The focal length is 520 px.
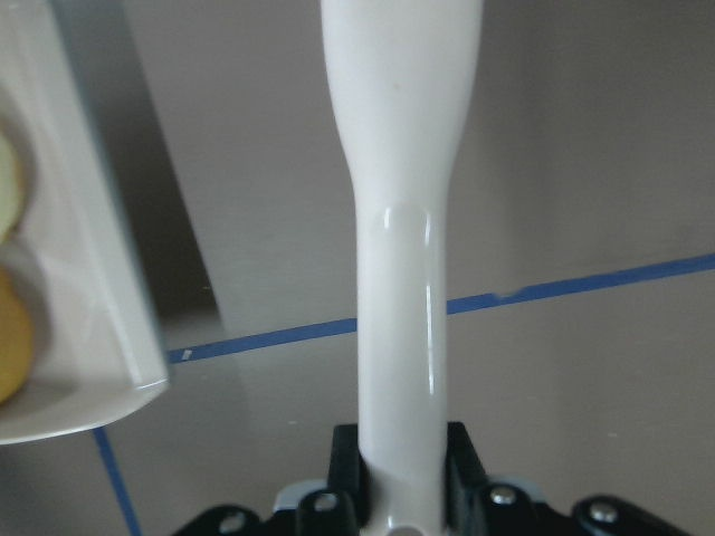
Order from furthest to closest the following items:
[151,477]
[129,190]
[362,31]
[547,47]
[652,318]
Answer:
1. [151,477]
2. [652,318]
3. [129,190]
4. [547,47]
5. [362,31]

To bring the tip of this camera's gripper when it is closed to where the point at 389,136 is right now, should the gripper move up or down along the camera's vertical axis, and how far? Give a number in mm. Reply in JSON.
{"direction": "up", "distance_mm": 92}

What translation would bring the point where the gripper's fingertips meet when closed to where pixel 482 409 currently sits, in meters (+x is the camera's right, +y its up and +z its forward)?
(0.082, -0.048, 0.234)

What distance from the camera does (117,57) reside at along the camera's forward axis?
12.70 inches

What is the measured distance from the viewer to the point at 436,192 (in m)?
0.138

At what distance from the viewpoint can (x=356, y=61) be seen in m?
0.133

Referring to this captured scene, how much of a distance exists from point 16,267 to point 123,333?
74 millimetres

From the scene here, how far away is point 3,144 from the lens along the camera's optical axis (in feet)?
0.944

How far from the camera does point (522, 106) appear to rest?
0.332 meters

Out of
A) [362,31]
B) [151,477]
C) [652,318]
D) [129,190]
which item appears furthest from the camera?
[151,477]

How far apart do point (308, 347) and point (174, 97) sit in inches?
7.59

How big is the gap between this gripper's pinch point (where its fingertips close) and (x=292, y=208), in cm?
22.4

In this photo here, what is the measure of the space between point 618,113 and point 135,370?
1.143 ft

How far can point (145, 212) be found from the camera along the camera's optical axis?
1.162 feet

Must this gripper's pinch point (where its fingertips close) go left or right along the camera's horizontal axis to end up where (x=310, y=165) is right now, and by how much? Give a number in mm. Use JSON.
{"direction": "left", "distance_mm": 45}

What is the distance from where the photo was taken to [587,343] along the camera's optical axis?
378 millimetres

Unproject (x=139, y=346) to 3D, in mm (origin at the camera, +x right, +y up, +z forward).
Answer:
(-137, -48, 323)

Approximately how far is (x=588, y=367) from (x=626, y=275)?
0.074 metres

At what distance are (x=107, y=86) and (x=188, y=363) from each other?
198 mm

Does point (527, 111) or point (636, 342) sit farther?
point (636, 342)

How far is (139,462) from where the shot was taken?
1.357 feet

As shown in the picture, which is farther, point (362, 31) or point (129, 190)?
point (129, 190)

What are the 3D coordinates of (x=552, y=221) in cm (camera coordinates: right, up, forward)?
(13.2, 3.3, 35.3)

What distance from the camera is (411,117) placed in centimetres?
13.3

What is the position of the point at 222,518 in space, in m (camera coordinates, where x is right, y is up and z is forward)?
(-0.027, -0.050, 0.105)

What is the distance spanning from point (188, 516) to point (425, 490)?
1.192 ft

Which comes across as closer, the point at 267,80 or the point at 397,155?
the point at 397,155
